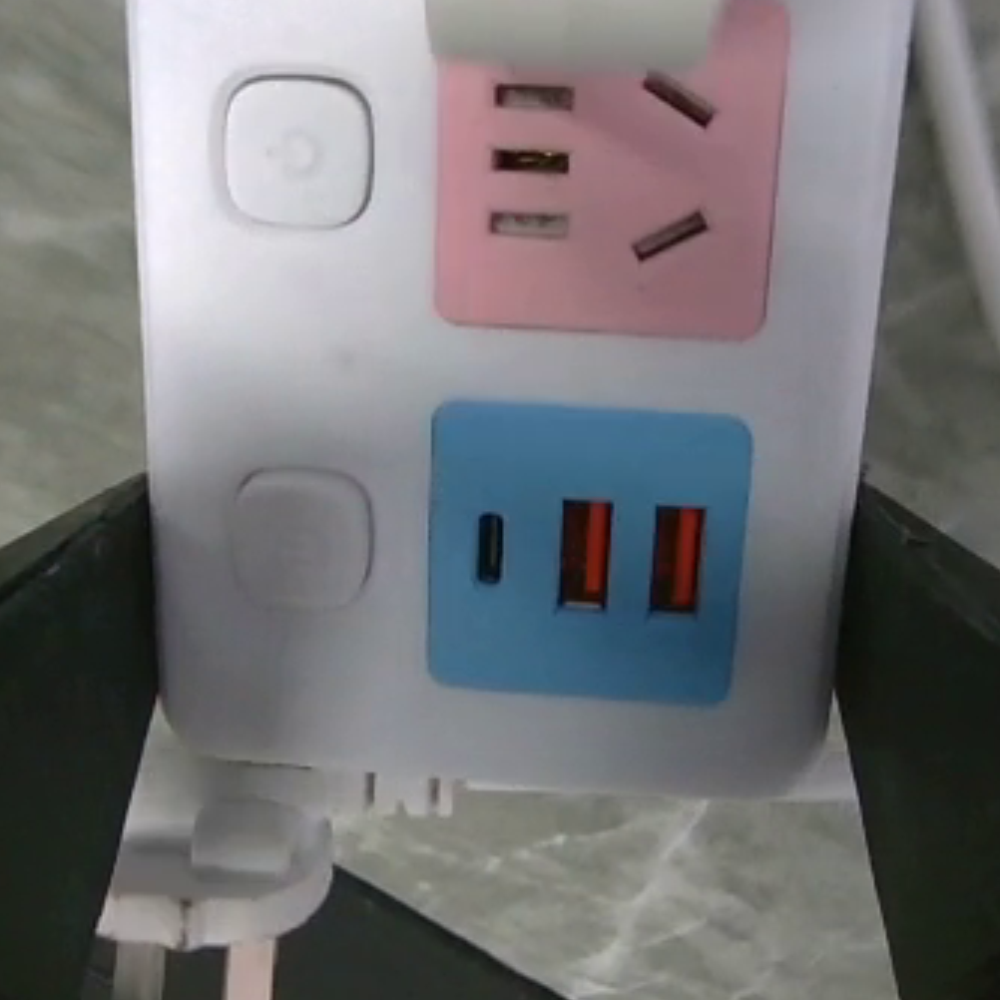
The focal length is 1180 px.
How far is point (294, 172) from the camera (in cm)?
11.7
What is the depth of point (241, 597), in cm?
12.8
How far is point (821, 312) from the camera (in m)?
0.116
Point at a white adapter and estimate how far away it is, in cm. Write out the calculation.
Pixel: (510, 318)
Opposite edges: (145, 294), (875, 300)
Apparent size = sqrt((875 - 145)^2 + (300 - 294)^2) = 730 px
Actual size ≈ 7.4 cm
Depth = focal length * actual size / apparent size = 1180 * 7.4 / 730 = 12.0 cm
